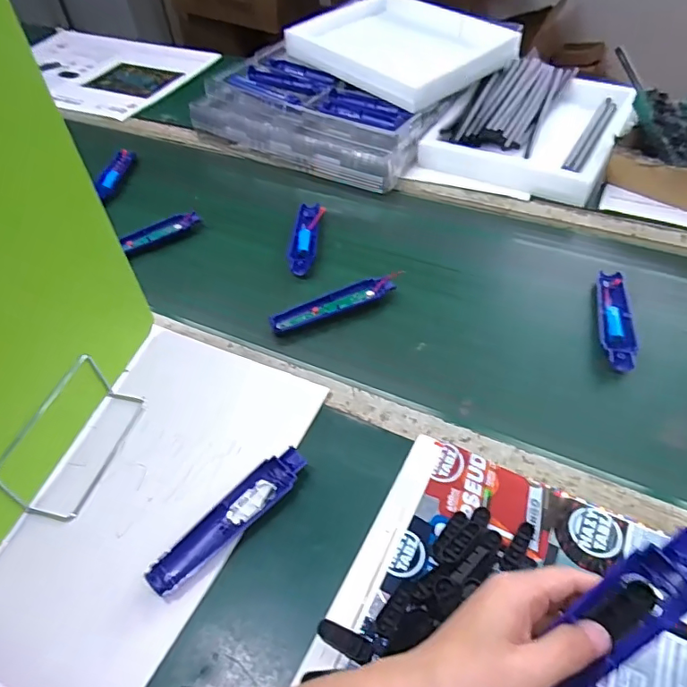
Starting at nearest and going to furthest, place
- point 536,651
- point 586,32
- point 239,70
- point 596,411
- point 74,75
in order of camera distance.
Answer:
1. point 536,651
2. point 596,411
3. point 239,70
4. point 74,75
5. point 586,32

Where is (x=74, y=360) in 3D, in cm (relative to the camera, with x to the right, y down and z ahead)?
(-27.4, 1.8, 52.0)

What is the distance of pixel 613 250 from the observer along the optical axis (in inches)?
28.45

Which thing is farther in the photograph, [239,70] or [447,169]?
[239,70]

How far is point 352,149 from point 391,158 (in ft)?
0.267

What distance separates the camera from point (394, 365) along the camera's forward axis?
62.4 cm

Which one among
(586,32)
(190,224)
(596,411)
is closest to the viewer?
(596,411)

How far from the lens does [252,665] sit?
40.9cm

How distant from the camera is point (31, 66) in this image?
419 mm

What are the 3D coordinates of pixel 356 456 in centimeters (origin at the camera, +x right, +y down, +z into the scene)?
(1.4, 11.8, 53.1)

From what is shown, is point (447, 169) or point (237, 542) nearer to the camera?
point (237, 542)

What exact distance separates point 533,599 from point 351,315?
0.423 m

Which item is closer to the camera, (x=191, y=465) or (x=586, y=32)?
(x=191, y=465)

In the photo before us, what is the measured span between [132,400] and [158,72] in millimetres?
1005

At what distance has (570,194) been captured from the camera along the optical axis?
79.0 centimetres

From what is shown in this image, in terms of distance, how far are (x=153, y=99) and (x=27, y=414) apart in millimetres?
944

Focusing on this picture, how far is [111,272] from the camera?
1.794 feet

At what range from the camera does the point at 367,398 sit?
0.578 metres

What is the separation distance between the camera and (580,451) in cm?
55.5

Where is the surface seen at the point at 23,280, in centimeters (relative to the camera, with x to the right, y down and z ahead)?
(-25.7, -5.1, 40.9)

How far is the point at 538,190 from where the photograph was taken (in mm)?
811

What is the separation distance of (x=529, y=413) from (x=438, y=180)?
1.472ft

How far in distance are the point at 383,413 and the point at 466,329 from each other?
16.4 centimetres
